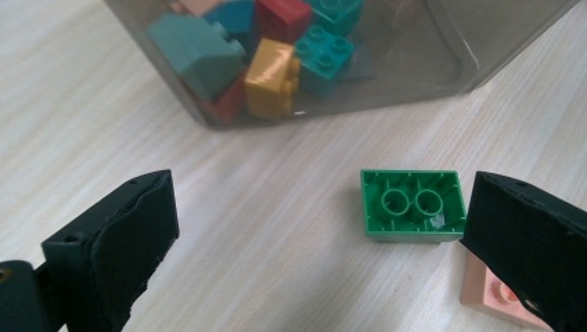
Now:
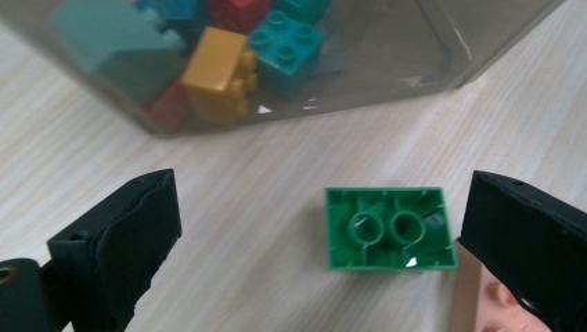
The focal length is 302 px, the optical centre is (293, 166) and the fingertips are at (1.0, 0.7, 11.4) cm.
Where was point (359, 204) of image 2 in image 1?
[387, 185]
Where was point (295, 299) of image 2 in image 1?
[334, 263]
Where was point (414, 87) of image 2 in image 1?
[430, 92]
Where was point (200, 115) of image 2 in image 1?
[251, 111]
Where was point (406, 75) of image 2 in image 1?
[422, 81]
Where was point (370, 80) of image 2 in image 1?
[395, 84]
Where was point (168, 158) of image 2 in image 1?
[222, 147]
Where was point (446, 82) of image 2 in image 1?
[457, 87]
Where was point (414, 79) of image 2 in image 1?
[430, 85]
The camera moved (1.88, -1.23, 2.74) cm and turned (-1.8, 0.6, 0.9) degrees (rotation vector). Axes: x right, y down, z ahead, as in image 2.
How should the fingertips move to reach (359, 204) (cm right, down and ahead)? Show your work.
In image 1: (387, 185)
Lens distortion: small
Corrected for the turn = (387, 185) rotated by (1.8, -0.6, -0.9) degrees = (384, 174)
Disparity in y = 174 - 204 = -30 px
Pixels from centre = 174 - 166 = 8 px
Depth = (focal length · move down - pixels from centre · move ahead) / disparity = (302 · (-1.23) - 8 · 2.74) / (-30) = (-371.46 - 21.92) / (-30) = -393.38 / (-30) = 13.1 cm
Right of the camera = (x - centre x) · depth / focal length = (359 - 293) · 13.1 / 302 = 2.9 cm
Down from the camera = (y - centre y) · depth / focal length = (204 - 166) · 13.1 / 302 = 1.6 cm
From the fingertips = (right, down, depth) - fingertips = (2.9, 1.6, 13.1) - (1.0, 0.7, 11.4) = (1.9, 0.9, 1.7) cm
Is that point where the fingertips would close? maybe
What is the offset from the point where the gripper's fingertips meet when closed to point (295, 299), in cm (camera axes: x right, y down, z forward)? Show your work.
In image 1: (334, 263)
Lens distortion: small
Corrected for the turn = (334, 263) rotated by (1.8, -0.6, -0.9) degrees = (332, 252)
Disparity in y = 252 - 299 = -47 px
Pixels from centre = 252 - 166 = 86 px
Depth = (focal length · move down - pixels from centre · move ahead) / disparity = (302 · (-1.23) - 86 · 2.74) / (-47) = (-371.46 - 235.64) / (-47) = -607.1 / (-47) = 12.9 cm
Right of the camera = (x - centre x) · depth / focal length = (295 - 293) · 12.9 / 302 = 0.1 cm
Down from the camera = (y - centre y) · depth / focal length = (299 - 166) · 12.9 / 302 = 5.7 cm
From the fingertips = (right, down, depth) - fingertips = (0.1, 5.7, 12.9) - (1.0, 0.7, 11.4) = (-0.9, 5.0, 1.5) cm
Is that point where the fingertips would close? no
